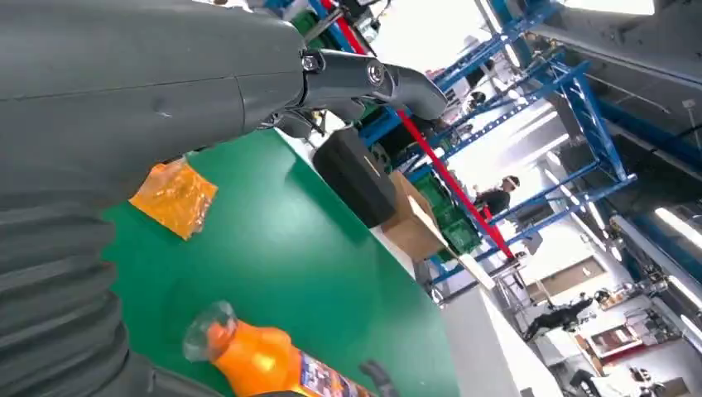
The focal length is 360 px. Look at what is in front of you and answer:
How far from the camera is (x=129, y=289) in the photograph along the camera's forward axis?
34.8 centimetres

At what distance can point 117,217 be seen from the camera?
382mm

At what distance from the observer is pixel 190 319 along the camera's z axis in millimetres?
387

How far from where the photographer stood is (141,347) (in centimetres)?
32.7

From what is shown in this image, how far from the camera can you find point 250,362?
0.35 metres

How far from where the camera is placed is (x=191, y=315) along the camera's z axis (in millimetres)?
391
